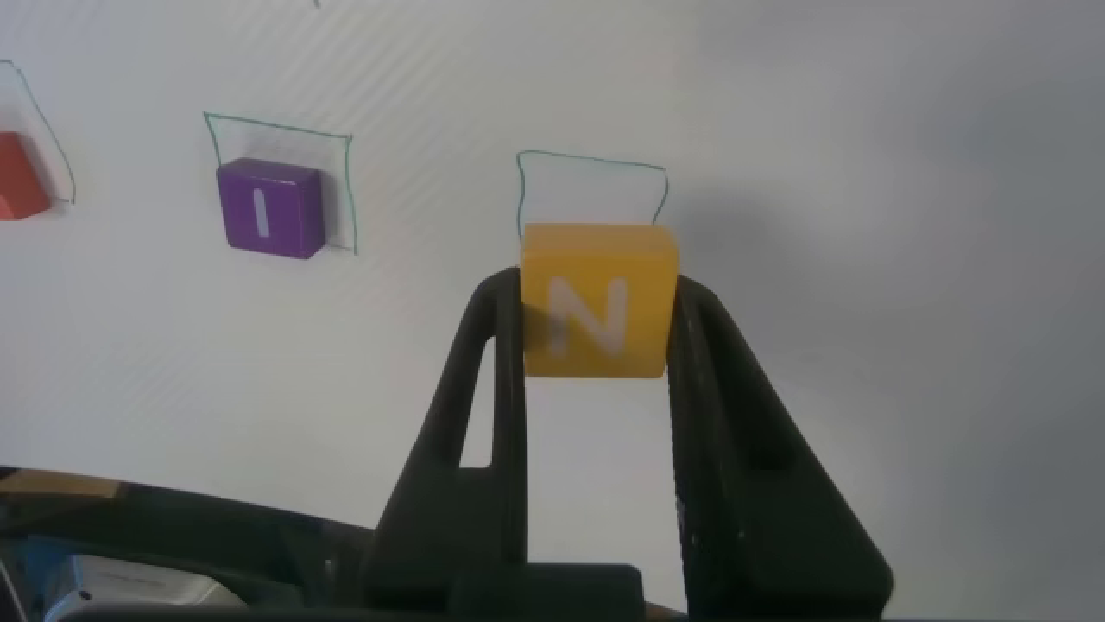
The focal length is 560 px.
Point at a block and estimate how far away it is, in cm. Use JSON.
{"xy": [599, 268], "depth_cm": 10.8}
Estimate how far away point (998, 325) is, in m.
0.195
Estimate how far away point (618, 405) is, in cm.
23.2
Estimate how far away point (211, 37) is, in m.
0.179
